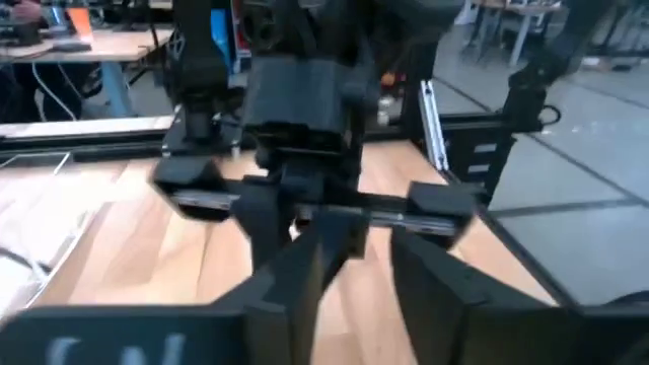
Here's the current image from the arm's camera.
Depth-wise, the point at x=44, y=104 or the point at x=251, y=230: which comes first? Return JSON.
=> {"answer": "point at x=251, y=230"}
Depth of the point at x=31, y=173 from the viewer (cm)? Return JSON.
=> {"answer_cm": 47.7}
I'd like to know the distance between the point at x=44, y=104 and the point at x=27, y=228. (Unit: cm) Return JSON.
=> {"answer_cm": 178.3}
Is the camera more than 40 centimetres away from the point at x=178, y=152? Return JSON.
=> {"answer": true}
